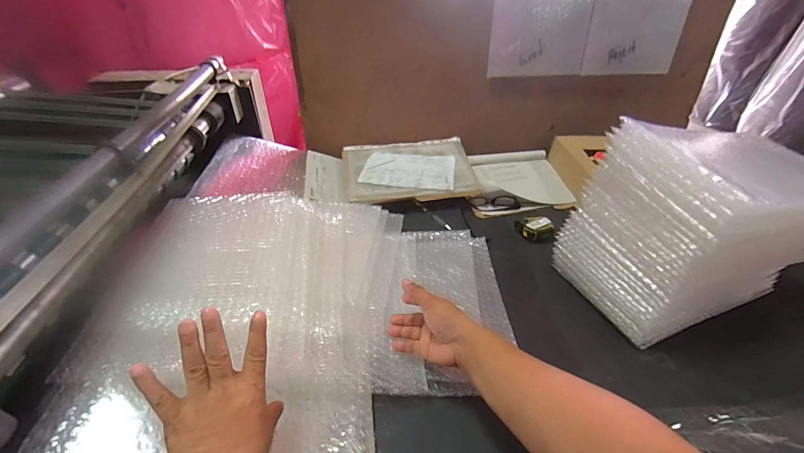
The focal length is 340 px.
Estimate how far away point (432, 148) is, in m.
0.811
